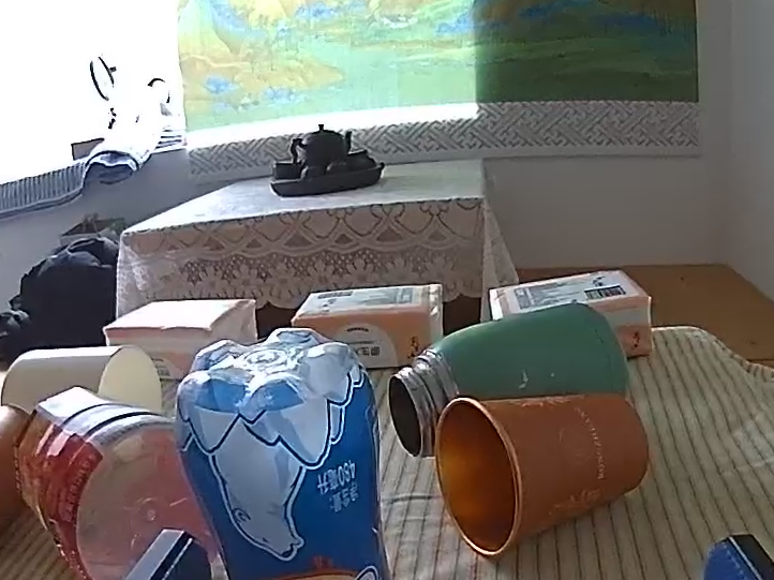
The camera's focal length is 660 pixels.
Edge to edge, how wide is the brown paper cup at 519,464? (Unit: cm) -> I'd estimate 5.9cm.
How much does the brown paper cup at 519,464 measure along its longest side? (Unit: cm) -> Best guess, 10.1cm.
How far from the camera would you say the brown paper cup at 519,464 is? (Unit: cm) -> Its depth is about 26.8cm.
